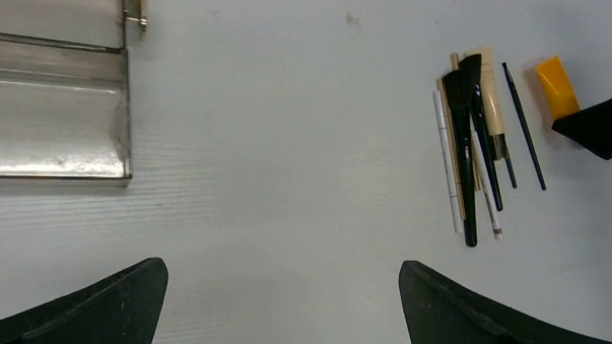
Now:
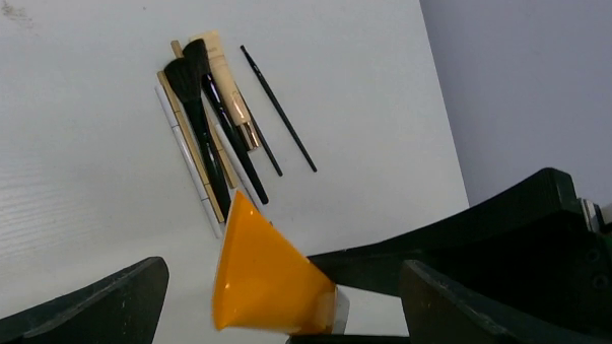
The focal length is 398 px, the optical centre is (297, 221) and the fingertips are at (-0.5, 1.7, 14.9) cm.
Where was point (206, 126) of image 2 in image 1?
[468, 132]
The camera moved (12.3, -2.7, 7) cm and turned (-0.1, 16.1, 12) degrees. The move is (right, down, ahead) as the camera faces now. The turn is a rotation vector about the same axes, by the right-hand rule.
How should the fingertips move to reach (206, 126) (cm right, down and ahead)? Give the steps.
Same point in image 1: (468, 132)
Lens distortion: small
Corrected for the turn = (468, 132) rotated by (0.1, -16.1, -12) degrees = (328, 117)
Parallax in x = 328 - 206 = 122 px
Pixels from centre = 328 - 297 = 31 px
Depth = (focal length × move right - pixels from centre × move ahead) / parallax = (398 × 12.3 - 31 × 7) / 122 = (4895.4 - 217) / 122 = 4678.4 / 122 = 38.3 cm
Right of the camera = (x - centre x) × depth / focal length = (206 - 297) × 38.3 / 398 = -8.8 cm
Down from the camera = (y - centre y) × depth / focal length = (126 - 221) × 38.3 / 398 = -9.1 cm
Offset = (right, down, depth) - fingertips = (-8.8, -9.1, 38.3) - (-0.5, 1.7, 14.9) = (-8.3, -10.8, 23.4) cm
Between the fingers? no
